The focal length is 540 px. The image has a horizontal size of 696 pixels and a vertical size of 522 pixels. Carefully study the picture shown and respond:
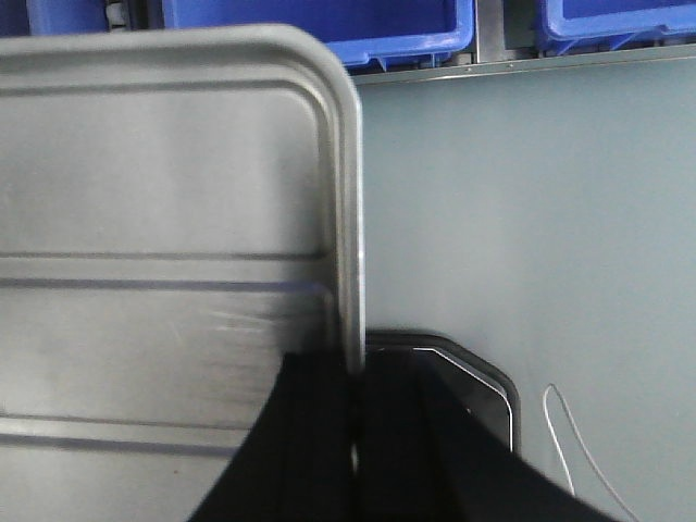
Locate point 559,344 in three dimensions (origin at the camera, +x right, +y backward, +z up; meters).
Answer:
(0.355, -0.900, -0.169)

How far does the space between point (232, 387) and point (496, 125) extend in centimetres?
87.8

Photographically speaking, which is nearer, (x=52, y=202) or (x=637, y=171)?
(x=52, y=202)

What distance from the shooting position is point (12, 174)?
124 mm

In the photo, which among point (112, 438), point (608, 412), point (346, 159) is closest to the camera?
point (346, 159)

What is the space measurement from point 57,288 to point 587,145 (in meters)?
0.94

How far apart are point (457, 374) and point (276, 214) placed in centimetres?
97.8

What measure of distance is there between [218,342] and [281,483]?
2.26 inches

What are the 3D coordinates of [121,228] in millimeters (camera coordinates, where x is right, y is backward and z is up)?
(-52, -124, 3)

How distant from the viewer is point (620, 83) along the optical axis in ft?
3.13

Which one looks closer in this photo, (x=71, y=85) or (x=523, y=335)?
(x=71, y=85)

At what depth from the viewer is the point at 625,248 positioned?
939 mm

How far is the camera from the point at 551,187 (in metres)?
0.93

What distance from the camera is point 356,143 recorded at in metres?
0.11

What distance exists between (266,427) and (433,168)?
91.6cm

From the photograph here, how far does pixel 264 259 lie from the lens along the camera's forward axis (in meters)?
0.12

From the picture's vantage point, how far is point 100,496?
0.15 meters

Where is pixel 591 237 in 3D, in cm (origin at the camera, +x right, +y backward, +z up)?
(40.4, -89.2, 0.9)

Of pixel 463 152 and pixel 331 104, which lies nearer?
pixel 331 104

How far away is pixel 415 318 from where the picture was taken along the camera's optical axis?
37.27 inches

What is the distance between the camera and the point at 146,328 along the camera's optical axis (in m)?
0.13

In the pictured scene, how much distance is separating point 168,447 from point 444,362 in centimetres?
94.7

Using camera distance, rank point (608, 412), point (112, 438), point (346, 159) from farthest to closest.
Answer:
point (608, 412)
point (112, 438)
point (346, 159)
